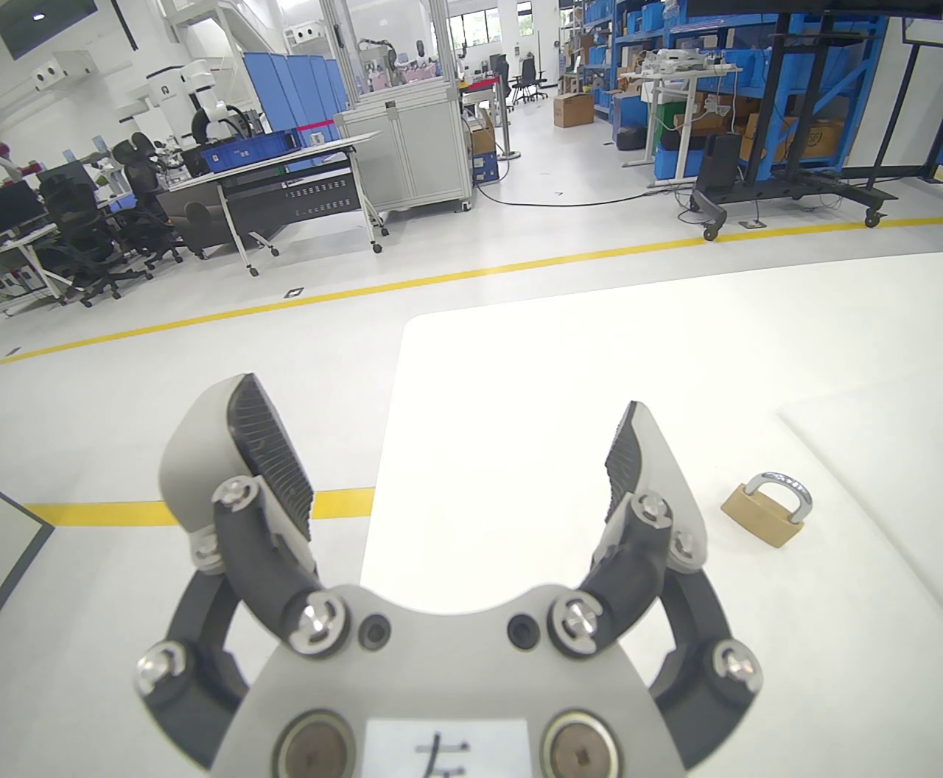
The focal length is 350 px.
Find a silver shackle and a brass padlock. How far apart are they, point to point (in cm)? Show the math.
Silver shackle: pixel (761, 479), depth ≈ 23.2 cm
Brass padlock: pixel (748, 506), depth ≈ 24.7 cm
Gap across the image ≈ 2.4 cm
Depth gap = 24.7 - 23.2 = 1.5 cm
Straight-line distance = sqrt(gap across the image^2 + depth gap^2) = sqrt(2.4^2 + 1.5^2) = 2.8 cm
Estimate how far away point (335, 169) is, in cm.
263.1
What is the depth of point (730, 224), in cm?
203.7
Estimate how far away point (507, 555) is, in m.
0.28
